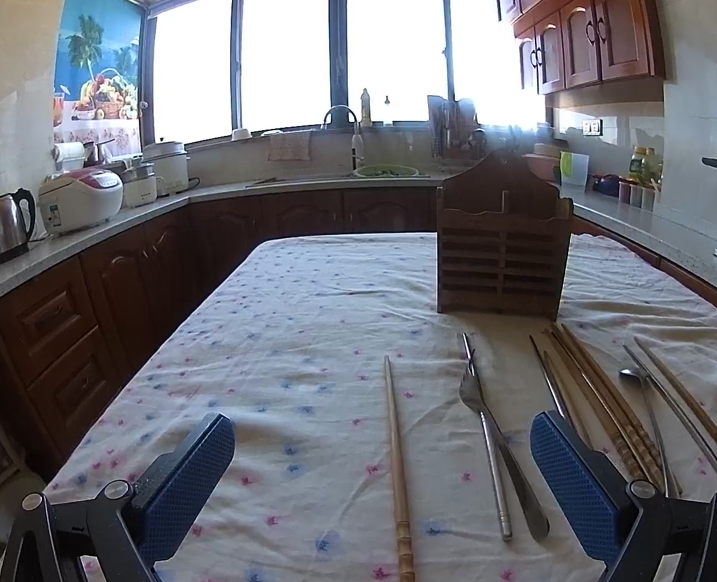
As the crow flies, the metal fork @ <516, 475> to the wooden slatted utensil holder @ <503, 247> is 23.9 centimeters.
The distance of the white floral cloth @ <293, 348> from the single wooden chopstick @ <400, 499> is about 19.2 centimeters.
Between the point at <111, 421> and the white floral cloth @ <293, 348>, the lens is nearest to the point at <111, 421>.
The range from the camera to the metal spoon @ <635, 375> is 24.9 centimeters.
